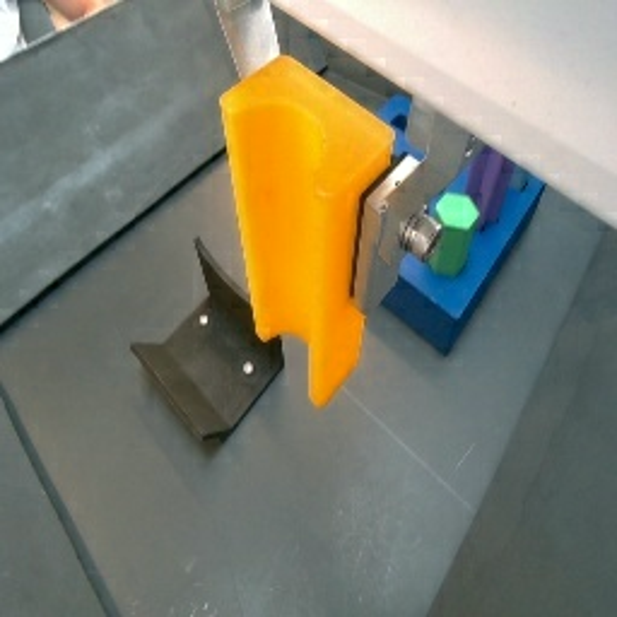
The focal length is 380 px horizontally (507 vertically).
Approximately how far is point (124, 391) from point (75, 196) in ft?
0.759

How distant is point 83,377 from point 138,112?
0.301 metres

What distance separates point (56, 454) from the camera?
376 millimetres

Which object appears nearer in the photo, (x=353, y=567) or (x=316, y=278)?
(x=316, y=278)

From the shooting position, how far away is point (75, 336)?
0.446m

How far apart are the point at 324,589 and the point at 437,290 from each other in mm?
234

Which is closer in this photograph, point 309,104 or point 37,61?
point 309,104

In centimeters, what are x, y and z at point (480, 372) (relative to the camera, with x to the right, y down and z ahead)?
(18.7, 5.0, 39.1)

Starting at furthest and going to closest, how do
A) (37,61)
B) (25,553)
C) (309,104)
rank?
(37,61)
(25,553)
(309,104)

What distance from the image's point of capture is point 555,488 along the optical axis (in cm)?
28.5

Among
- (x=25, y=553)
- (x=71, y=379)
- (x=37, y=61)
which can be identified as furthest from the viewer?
(x=37, y=61)

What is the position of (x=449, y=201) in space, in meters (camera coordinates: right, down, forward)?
(0.146, -0.079, 0.369)

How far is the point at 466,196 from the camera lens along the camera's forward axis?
1.232 ft

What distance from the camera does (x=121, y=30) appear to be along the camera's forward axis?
0.543m

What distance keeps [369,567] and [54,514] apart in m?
0.282

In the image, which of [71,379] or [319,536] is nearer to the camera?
[319,536]

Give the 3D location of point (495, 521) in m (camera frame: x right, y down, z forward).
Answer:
(0.156, 0.129, 0.300)

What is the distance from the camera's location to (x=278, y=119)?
0.118 m

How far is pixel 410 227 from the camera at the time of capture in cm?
11.0

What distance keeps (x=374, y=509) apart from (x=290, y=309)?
22.0 cm

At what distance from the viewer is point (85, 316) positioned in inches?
18.09

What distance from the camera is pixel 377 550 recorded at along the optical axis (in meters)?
0.317

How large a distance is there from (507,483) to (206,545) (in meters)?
0.263
